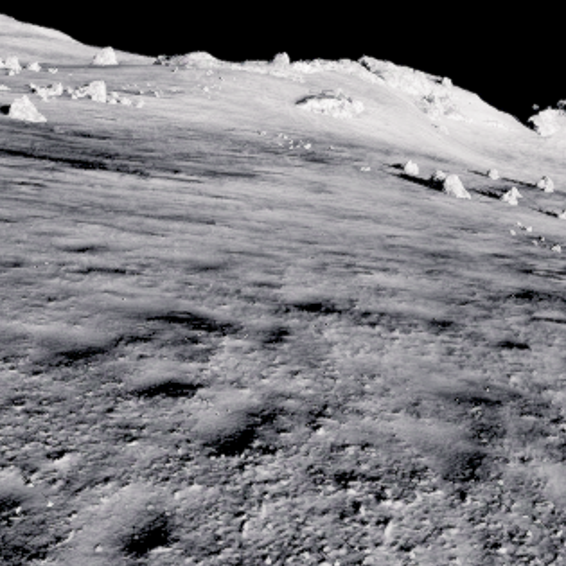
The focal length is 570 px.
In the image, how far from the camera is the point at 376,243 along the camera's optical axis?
15149mm

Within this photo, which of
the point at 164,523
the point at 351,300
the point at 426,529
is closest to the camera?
the point at 164,523

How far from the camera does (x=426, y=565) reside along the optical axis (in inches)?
171

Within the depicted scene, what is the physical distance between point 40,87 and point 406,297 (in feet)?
143

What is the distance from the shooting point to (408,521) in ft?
15.6

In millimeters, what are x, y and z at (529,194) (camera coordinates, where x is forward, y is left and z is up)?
(41586, -18262, 6670)

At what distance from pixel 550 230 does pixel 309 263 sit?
758 inches

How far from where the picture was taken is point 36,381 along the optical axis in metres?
5.72

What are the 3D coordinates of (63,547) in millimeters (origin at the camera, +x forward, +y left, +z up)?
(3940, 1380, -1635)

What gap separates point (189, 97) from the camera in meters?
55.6

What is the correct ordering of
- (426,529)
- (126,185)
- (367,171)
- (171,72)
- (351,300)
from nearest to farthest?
(426,529)
(351,300)
(126,185)
(367,171)
(171,72)

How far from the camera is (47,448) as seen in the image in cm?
482

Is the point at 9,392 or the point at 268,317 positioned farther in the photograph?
the point at 268,317

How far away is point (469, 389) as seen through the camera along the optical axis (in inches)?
291

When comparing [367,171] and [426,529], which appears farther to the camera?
[367,171]

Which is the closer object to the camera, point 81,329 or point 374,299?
point 81,329

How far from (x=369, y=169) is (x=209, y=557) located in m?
34.1

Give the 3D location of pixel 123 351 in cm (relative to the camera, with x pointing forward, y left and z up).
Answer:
(664, 178, -72)

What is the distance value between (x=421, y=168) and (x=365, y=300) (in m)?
36.5

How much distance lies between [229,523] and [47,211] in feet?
31.5

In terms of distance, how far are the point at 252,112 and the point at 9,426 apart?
5538cm

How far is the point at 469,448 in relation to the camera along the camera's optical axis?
6000 millimetres

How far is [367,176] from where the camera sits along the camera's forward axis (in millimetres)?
33333
